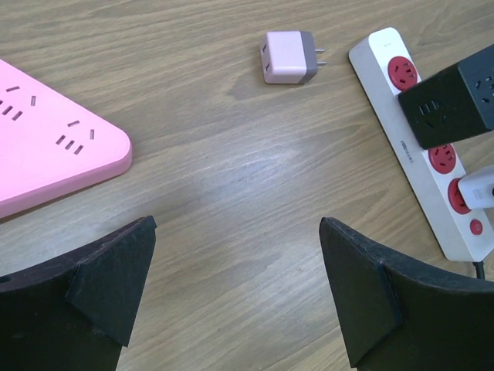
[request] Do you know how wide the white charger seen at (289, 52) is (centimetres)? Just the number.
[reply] 5.0
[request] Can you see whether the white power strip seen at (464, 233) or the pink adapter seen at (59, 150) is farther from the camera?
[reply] white power strip
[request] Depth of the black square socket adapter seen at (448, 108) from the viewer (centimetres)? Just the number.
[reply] 24.1
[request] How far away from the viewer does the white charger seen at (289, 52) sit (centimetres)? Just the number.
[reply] 26.4
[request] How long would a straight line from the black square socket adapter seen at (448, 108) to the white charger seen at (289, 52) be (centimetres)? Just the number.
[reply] 13.9
